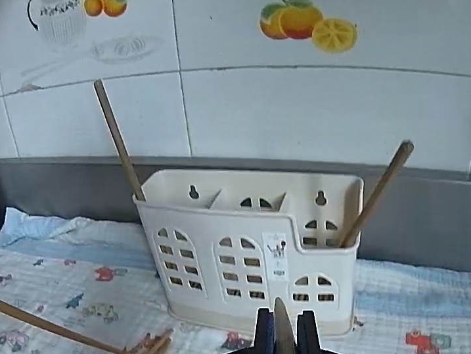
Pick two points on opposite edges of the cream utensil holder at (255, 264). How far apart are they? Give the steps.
Real size ≈ 15.5 cm
Opposite edges: (244, 332), (250, 172)
Size in pixels = √((250 − 244)² + (332 − 172)²) = 160 px
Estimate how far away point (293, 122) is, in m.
0.43
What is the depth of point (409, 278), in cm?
43.7
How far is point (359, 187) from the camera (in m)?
0.33
